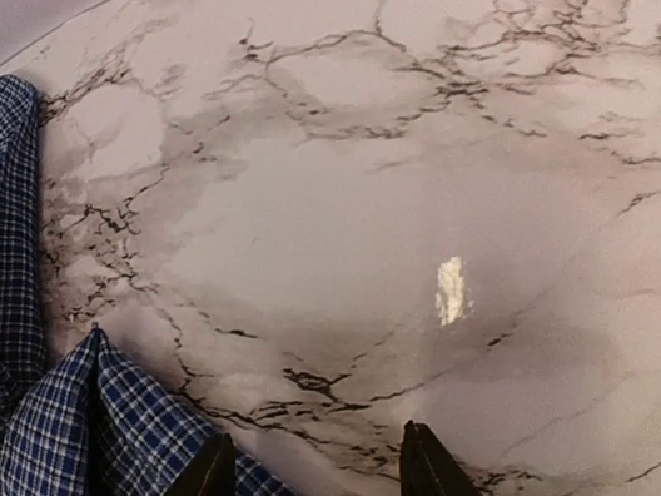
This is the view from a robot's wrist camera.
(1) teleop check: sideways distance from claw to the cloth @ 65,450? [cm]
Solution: 7.2 to the left
